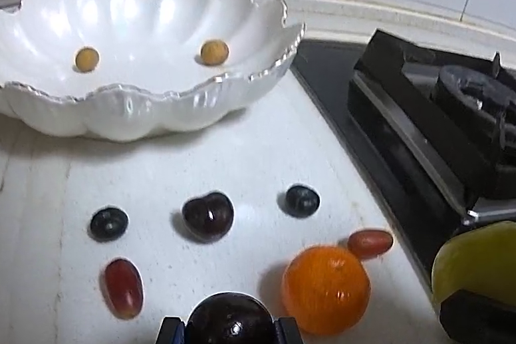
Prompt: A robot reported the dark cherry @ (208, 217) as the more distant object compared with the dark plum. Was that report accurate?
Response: yes

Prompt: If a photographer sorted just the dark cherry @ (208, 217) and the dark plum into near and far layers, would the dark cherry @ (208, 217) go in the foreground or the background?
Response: the background

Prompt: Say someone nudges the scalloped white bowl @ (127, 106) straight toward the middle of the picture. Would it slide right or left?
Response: right

